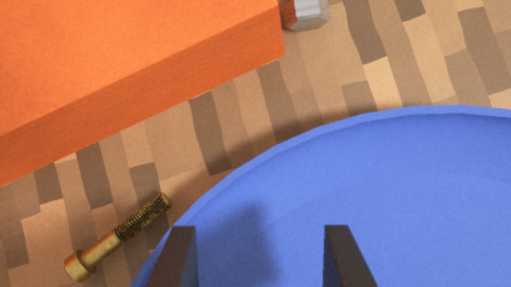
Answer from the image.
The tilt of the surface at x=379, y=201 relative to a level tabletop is 0 deg.
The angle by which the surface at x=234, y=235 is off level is 23 deg.
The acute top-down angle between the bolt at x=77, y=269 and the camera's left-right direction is 37 deg.
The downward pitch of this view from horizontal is 81 deg.
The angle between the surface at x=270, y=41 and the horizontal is 90 deg.
